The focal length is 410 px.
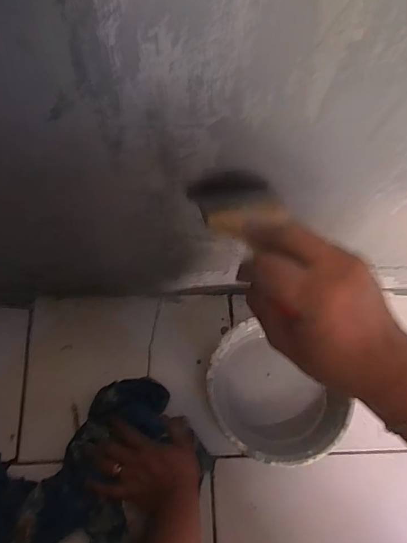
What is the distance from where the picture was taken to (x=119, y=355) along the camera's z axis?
24.75 inches

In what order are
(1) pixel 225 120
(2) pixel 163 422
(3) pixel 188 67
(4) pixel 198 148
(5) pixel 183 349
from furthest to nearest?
(5) pixel 183 349, (2) pixel 163 422, (4) pixel 198 148, (1) pixel 225 120, (3) pixel 188 67

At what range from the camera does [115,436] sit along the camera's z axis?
0.555 m

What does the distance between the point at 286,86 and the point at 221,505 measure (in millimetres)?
535

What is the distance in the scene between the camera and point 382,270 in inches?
25.07

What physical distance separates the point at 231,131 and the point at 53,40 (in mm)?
139

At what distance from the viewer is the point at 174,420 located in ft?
1.907

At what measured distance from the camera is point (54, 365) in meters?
0.612

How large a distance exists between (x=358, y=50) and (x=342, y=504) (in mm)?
578

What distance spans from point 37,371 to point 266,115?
49.9 centimetres

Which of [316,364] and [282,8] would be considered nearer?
[282,8]

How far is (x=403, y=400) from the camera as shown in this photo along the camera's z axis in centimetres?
25.5

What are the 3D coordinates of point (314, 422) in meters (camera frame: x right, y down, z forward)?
(0.151, 0.206, 0.575)

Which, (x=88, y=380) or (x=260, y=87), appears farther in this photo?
(x=88, y=380)

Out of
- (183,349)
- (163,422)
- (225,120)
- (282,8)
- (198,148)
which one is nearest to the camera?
(282,8)

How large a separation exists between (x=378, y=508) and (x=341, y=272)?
0.505 m

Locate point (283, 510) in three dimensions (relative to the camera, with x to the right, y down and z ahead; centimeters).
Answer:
(11.0, 33.2, 58.2)

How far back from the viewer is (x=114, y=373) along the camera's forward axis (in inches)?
24.39

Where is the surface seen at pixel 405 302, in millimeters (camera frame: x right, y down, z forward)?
(333, 52, 704)

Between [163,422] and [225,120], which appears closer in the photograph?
[225,120]

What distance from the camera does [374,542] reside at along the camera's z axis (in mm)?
575

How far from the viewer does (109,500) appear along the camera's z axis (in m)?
0.530

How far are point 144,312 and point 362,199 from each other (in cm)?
37.0
